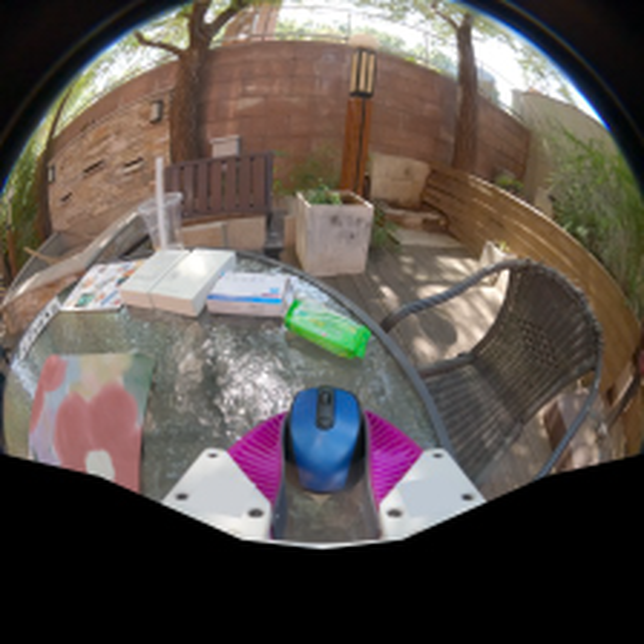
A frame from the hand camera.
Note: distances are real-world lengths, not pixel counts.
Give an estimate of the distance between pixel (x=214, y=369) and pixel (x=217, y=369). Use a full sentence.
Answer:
A straight line from pixel (x=214, y=369) to pixel (x=217, y=369) would be 0.3 cm long.
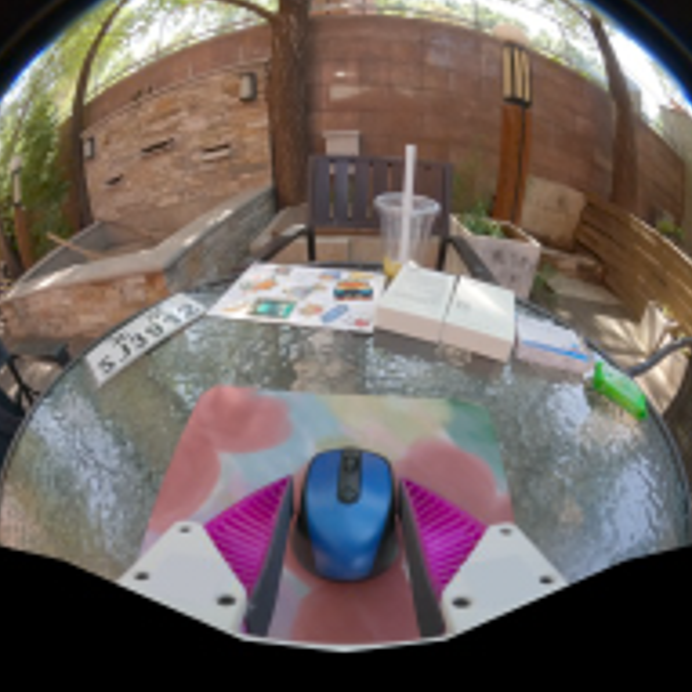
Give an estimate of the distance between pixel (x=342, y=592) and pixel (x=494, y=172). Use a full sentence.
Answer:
A straight line from pixel (x=342, y=592) to pixel (x=494, y=172) would be 351.0 cm long.
